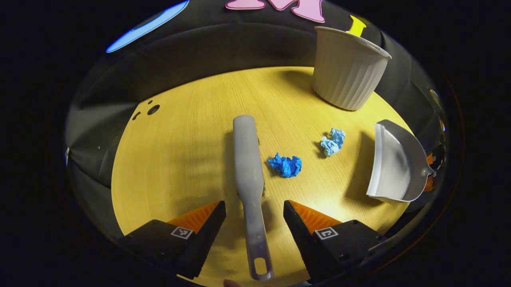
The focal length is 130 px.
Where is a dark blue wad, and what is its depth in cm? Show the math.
Pixel: (285, 165)
Endpoints: (268, 162), (300, 169)
Size in the image = √((300 − 268)² + (169 − 162)²) = 33 px
Real size ≈ 5.0 cm
Depth = focal length × real size ÷ size in the image = 130 × 5.0 ÷ 33 = 19.7 cm
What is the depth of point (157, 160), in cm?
21.2
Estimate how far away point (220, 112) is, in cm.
28.4
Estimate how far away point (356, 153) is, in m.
0.21
